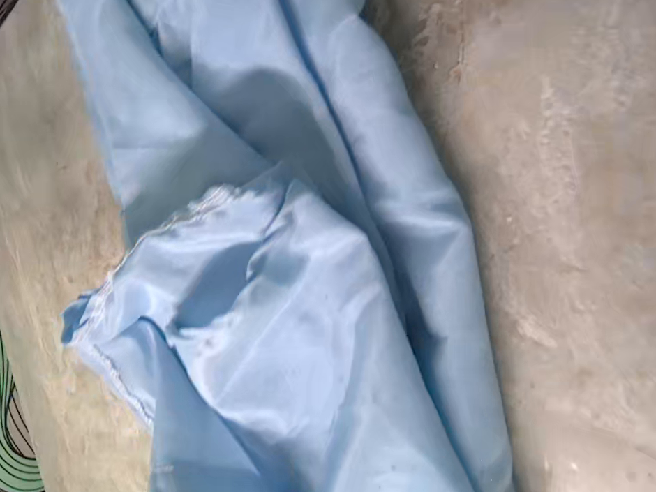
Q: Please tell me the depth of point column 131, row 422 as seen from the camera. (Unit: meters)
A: Depth: 0.401 meters.
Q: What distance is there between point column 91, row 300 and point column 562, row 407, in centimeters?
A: Roughly 23.4 centimeters in a straight line.
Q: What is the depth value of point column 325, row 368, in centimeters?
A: I'd estimate 22.6 centimeters.
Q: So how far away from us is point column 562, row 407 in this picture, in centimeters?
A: Estimated at 20.7 centimeters.
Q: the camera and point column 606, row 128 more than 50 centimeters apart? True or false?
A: false
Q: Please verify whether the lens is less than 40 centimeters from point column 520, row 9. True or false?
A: true
